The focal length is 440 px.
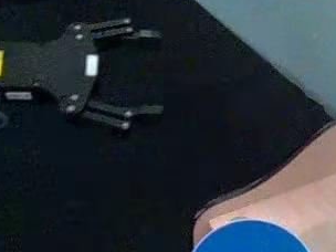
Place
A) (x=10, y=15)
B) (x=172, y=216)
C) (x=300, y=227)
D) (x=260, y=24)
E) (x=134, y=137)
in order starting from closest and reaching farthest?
(x=300, y=227), (x=172, y=216), (x=134, y=137), (x=260, y=24), (x=10, y=15)

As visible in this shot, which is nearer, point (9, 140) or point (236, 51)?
point (9, 140)

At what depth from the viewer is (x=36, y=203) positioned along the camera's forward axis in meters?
0.43

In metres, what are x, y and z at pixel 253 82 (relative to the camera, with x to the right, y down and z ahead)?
(0.116, -0.059, 0.580)

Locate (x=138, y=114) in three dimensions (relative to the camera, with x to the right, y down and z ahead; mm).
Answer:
(-22, -9, 345)

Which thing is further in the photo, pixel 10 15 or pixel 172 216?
pixel 10 15

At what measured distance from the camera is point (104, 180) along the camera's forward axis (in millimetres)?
450

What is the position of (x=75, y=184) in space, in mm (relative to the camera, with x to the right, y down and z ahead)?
(-90, 58, 450)

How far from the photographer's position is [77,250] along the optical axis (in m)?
0.39

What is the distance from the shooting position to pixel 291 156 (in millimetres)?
294

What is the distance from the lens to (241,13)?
0.67 meters

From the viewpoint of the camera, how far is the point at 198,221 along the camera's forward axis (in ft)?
0.96

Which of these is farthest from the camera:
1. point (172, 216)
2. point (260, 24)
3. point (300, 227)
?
point (260, 24)

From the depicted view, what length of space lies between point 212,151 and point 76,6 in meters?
0.44

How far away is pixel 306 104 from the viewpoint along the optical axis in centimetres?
53.5

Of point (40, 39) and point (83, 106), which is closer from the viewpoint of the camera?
point (83, 106)

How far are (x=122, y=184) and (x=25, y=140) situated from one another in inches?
5.24

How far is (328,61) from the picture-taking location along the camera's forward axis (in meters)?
0.51

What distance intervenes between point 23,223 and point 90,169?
0.08m

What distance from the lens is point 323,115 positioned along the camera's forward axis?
20.29 inches

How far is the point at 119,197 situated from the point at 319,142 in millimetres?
214

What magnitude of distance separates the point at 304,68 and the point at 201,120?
0.520 ft

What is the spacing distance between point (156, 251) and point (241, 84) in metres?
0.28
